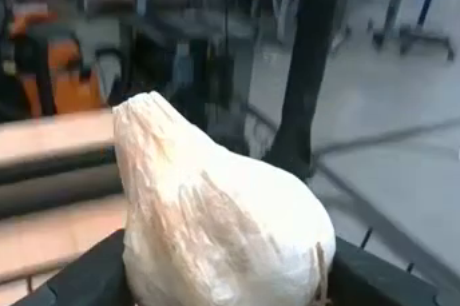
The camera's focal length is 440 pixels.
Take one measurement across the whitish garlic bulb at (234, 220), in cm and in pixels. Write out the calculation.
Physical size: about 4.4 cm
Edges: (126, 229), (326, 214)
Size in pixels = sqrt((326 - 126)^2 + (229 - 214)^2) = 201 px
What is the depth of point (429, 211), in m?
1.850
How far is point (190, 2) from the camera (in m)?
3.262
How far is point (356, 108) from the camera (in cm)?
268.1
